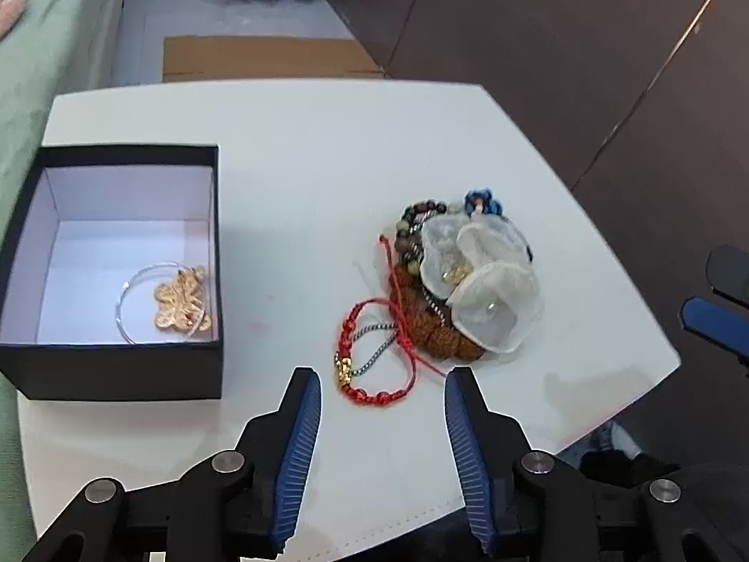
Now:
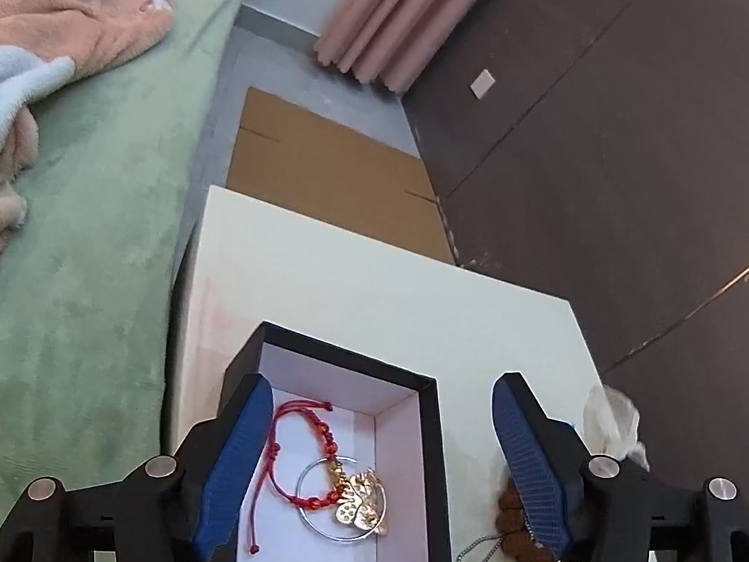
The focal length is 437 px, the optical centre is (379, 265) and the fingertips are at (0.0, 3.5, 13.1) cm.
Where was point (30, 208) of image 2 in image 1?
out of view
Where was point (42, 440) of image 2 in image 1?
out of view
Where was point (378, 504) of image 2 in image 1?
[201, 300]
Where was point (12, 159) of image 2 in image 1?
out of view
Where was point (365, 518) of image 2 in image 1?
[186, 316]
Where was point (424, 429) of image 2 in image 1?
[214, 204]
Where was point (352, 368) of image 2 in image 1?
[141, 162]
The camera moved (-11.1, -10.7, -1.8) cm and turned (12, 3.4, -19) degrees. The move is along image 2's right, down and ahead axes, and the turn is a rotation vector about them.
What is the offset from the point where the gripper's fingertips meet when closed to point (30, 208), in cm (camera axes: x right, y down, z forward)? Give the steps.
Match in image 1: out of view, so can't triangulate
Estimated depth ≈ 20.5 cm
Right of the camera ≈ -21.6 cm
Down from the camera ≈ -3.6 cm
From the fingertips = (right, down, depth) − fingertips = (-21.6, -3.6, 20.5) − (0.0, 3.5, 13.1) = (-21.6, -7.1, 7.4) cm
Is that point where the fingertips would close? no
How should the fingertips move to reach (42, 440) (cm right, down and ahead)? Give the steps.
Match in image 1: out of view, so can't triangulate
Estimated depth ≈ 14.6 cm
Right of the camera ≈ -15.8 cm
Down from the camera ≈ 8.1 cm
From the fingertips = (right, down, depth) − fingertips = (-15.8, 8.1, 14.6) − (0.0, 3.5, 13.1) = (-15.8, 4.6, 1.5) cm
Is that point where the fingertips would close? no
